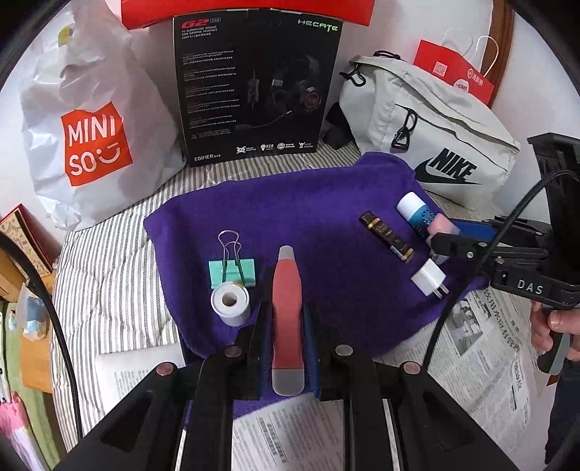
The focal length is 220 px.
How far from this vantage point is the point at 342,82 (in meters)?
0.30

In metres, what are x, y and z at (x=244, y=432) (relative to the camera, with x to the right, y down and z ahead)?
(-0.034, 0.146, 0.134)

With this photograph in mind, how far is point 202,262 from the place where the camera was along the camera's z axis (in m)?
0.21

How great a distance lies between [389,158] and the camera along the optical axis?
0.29 meters

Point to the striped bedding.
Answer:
(108,271)

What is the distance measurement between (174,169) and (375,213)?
11.33 inches

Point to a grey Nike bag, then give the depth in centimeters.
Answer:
[435, 138], 25.1 centimeters

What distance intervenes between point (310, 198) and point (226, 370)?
0.761ft

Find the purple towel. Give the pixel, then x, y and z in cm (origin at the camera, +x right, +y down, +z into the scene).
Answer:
(307,217), at (2.5, -3.9, 25.5)

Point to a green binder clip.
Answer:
(233, 275)

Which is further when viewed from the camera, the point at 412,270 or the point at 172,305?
the point at 412,270

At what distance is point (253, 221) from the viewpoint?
245mm

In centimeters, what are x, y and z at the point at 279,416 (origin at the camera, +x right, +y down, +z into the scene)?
(-0.6, 13.4, 14.5)

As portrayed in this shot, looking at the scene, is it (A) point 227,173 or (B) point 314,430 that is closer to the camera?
(B) point 314,430

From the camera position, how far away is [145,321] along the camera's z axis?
0.18m

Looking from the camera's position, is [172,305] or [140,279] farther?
[140,279]

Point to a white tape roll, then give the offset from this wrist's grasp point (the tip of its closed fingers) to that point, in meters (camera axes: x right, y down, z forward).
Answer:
[231, 303], offset (-0.044, 0.006, 0.039)

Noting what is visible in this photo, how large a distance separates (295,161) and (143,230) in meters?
0.24

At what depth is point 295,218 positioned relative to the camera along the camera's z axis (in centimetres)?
25.4

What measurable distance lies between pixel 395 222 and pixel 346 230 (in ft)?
0.26

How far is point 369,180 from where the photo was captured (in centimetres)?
28.6

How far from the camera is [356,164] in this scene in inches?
11.98

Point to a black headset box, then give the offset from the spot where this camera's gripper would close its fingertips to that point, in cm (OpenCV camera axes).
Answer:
[254,90], offset (-4.2, -24.4, 10.1)
